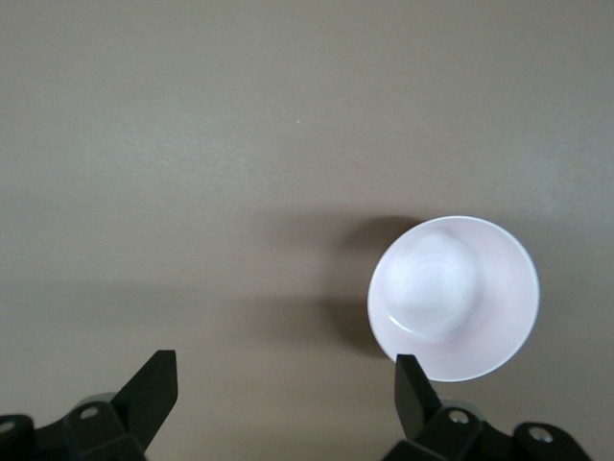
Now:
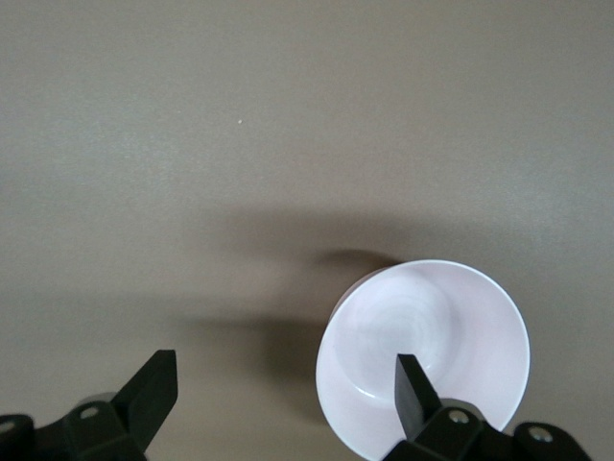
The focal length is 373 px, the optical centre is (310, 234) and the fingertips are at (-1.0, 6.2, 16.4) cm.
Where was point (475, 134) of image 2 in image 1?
[487, 116]
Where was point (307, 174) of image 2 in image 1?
[352, 158]
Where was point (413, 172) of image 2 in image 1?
[437, 150]
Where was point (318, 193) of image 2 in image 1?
[362, 173]
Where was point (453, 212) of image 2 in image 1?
[472, 181]
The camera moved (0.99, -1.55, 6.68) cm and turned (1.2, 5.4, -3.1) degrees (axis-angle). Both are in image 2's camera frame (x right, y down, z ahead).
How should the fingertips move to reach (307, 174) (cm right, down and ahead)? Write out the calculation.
Match in image 1: (352, 158)
Lens distortion: small
Corrected for the turn = (352, 158) rotated by (-1.2, -5.4, 3.1) degrees = (320, 168)
Parallax in x = 320 − 307 = 13 px
Pixels from centre = 320 − 310 = 10 px
Depth = (focal length × move right − pixels from centre × move ahead) / parallax = (373 × 0.99 − 10 × 6.68) / 13 = (369.27 − 66.8) / 13 = 302.47 / 13 = 23.3 cm
Right of the camera = (x − centre x) × depth / focal length = (307 − 310) × 23.3 / 373 = -0.2 cm
Down from the camera = (y − centre y) × depth / focal length = (174 − 234) × 23.3 / 373 = -3.7 cm
Offset = (right, down, depth) − fingertips = (-0.2, -3.7, 23.3) − (-1.0, 6.2, 16.4) = (0.8, -9.9, 6.9) cm
If I closed now, would that point be between the fingertips? no
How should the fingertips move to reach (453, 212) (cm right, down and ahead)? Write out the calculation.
Match in image 1: (472, 181)
Lens distortion: small
Corrected for the turn = (472, 181) rotated by (-1.2, -5.4, 3.1) degrees = (434, 198)
Parallax in x = 434 − 453 = -19 px
Pixels from centre = 434 − 310 = 124 px
Depth = (focal length × move right − pixels from centre × move ahead) / parallax = (373 × 0.99 − 124 × 6.68) / (-19) = (369.27 − 828.32) / (-19) = -459.05 / (-19) = 24.2 cm
Right of the camera = (x − centre x) × depth / focal length = (453 − 310) × 24.2 / 373 = 9.3 cm
Down from the camera = (y − centre y) × depth / focal length = (212 − 234) × 24.2 / 373 = -1.4 cm
Offset = (right, down, depth) − fingertips = (9.3, -1.4, 24.2) − (-1.0, 6.2, 16.4) = (10.3, -7.6, 7.8) cm
If I closed now, would that point be between the fingertips? no
